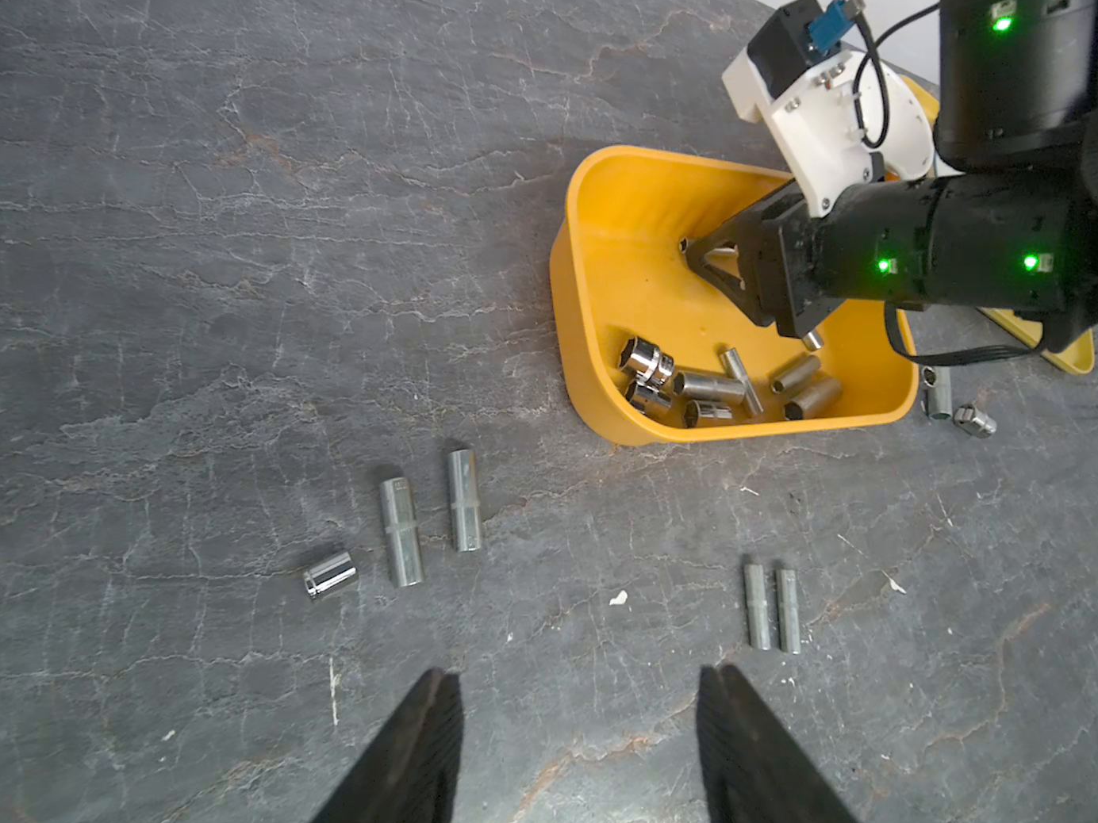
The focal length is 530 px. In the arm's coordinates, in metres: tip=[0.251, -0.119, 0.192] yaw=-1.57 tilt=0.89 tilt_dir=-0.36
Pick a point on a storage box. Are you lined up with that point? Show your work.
Storage box: pixel (606, 196)
Spot straight below the gripper: (422, 627)
Error right in the picture ≈ 0.083 m
Error up in the picture ≈ 0.232 m
Picture right, in the arm's axes = (cos(yaw), sin(yaw)) = (cos(-1.57), sin(-1.57)) = (0.001, -1.000)
Picture up, in the arm's axes = (-sin(yaw), cos(yaw)) = (1.000, 0.001)
Move = error right · picture right + error up · picture up = 0.083 · (0.001, -1.000) + 0.232 · (1.000, 0.001) = (0.232, -0.083) m
Target = tip + move = (0.251, -0.119) + (0.232, -0.083) = (0.483, -0.202) m
Length of the move = √(0.232² + (-0.083)²) = 0.246 m
Lined up (within 0.02 m)? 0.246 ≥ 0.02, so no
